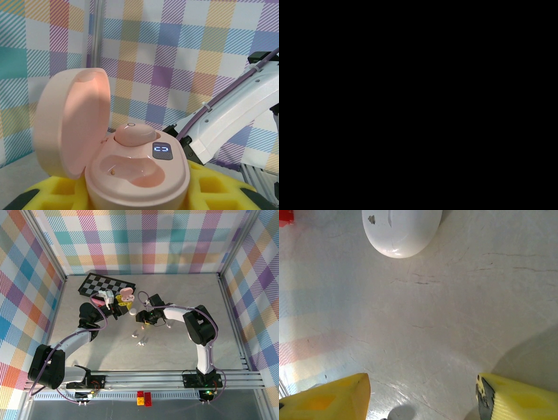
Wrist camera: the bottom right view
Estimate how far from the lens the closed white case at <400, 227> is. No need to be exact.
3 in.

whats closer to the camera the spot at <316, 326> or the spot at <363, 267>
The spot at <363, 267>.

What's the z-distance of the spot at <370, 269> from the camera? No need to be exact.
5 in.

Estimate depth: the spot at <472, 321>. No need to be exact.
4 in.

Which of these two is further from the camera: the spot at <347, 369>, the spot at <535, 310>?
The spot at <347, 369>.

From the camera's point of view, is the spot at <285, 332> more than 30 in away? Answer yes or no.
No.

